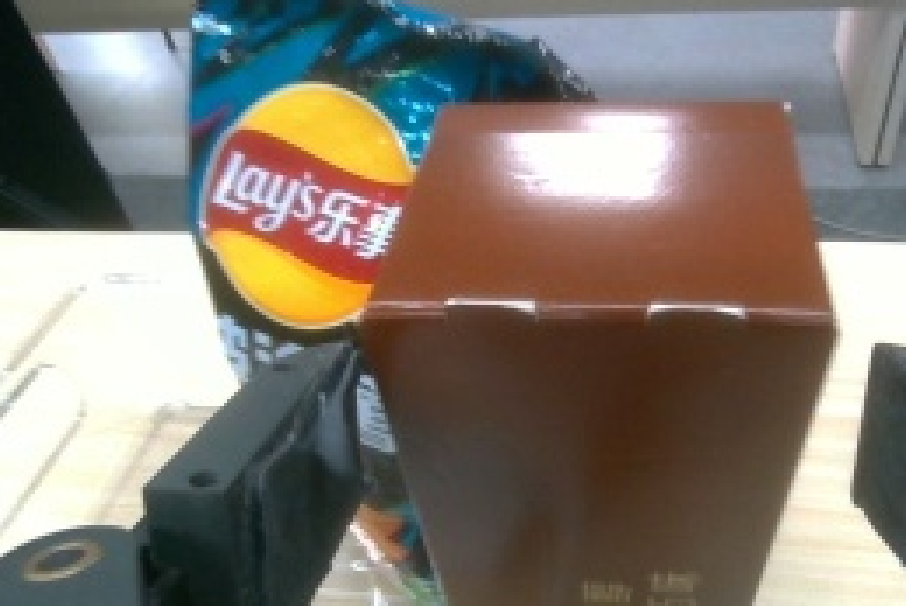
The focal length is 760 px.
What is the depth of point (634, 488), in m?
0.106
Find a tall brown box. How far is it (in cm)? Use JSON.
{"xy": [596, 313], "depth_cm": 8.3}
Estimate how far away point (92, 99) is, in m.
2.191
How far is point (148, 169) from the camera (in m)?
1.860
